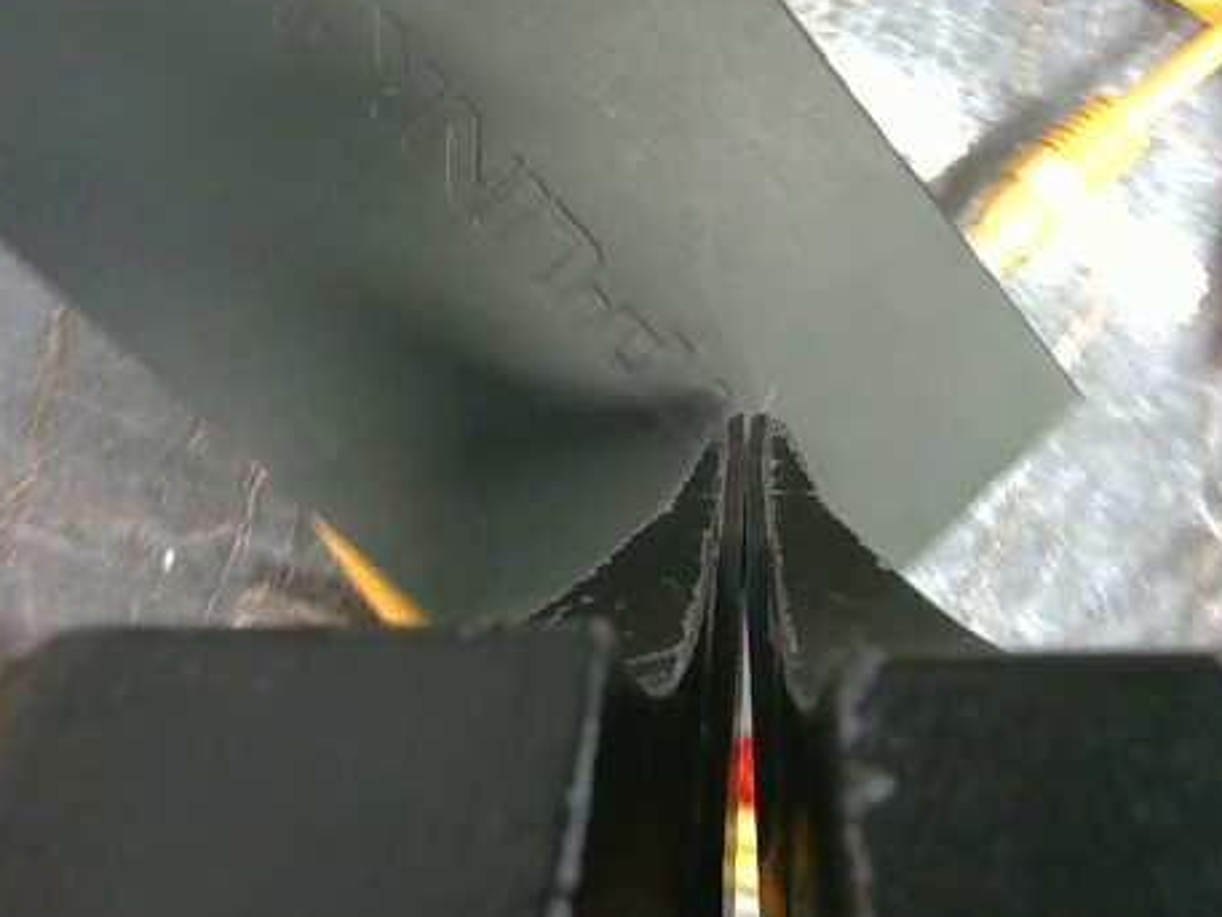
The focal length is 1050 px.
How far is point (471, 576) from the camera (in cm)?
15.5
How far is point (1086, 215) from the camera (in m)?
0.201
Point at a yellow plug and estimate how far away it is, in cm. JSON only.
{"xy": [1097, 143], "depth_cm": 17.8}
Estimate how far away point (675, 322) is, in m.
0.156
